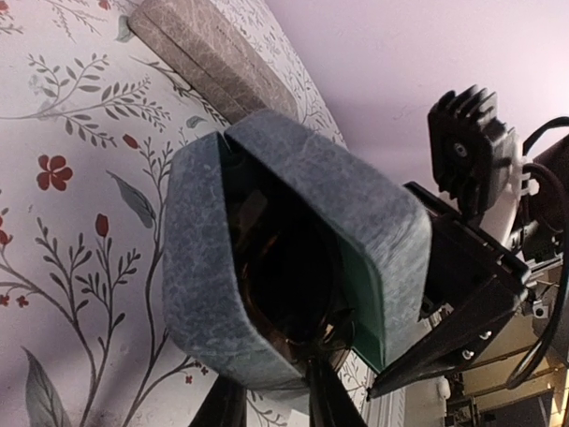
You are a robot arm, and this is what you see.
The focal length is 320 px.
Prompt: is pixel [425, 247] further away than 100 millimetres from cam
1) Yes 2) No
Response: 2

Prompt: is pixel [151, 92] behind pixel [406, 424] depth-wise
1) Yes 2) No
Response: 2

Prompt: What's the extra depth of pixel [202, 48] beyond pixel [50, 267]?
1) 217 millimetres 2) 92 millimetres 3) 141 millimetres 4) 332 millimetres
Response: 2

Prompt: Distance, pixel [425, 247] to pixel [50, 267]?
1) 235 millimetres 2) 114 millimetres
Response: 2

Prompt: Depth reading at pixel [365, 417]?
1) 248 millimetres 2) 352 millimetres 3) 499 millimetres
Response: 1

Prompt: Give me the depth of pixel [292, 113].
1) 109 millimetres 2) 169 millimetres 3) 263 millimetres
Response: 3

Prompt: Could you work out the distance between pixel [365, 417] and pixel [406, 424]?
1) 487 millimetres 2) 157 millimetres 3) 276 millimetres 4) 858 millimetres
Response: 2

